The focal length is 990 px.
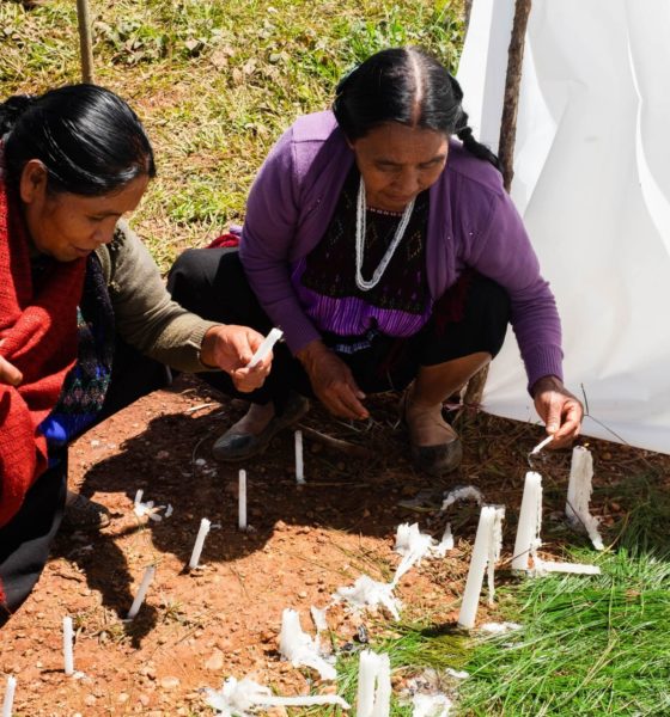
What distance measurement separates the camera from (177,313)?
2.31m

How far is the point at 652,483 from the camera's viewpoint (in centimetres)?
270

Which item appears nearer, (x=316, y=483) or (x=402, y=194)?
(x=402, y=194)

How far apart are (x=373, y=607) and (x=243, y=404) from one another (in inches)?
37.6

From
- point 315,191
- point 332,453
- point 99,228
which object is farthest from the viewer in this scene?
point 332,453

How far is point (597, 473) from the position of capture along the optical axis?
276 cm

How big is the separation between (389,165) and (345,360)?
0.66 metres

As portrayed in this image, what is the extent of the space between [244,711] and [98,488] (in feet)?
2.85

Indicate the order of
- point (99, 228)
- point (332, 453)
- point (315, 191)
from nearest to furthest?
point (99, 228) < point (315, 191) < point (332, 453)

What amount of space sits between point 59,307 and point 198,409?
0.98 metres

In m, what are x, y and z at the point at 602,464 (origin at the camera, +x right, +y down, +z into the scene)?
(0.76, 0.30, 2.81)

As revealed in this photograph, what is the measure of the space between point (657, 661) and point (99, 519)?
4.34ft

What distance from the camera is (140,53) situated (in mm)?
4461

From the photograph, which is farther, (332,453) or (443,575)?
(332,453)

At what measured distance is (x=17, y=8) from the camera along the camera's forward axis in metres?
4.59

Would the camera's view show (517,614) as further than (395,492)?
No

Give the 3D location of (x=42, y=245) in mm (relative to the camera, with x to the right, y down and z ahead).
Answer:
(-583, -225, 1962)

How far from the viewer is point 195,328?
227cm

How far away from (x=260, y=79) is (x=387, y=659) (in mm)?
3243

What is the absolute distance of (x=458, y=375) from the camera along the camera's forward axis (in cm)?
261

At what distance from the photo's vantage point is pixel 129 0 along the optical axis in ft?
15.4

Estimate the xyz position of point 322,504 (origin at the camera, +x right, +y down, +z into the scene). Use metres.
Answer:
(-0.03, 0.39, 2.59)

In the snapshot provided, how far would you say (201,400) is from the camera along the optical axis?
300 cm
